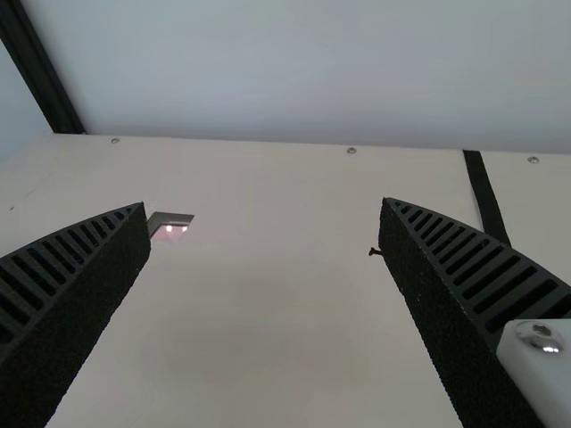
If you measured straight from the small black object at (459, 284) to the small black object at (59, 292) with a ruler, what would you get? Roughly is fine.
~89 millimeters
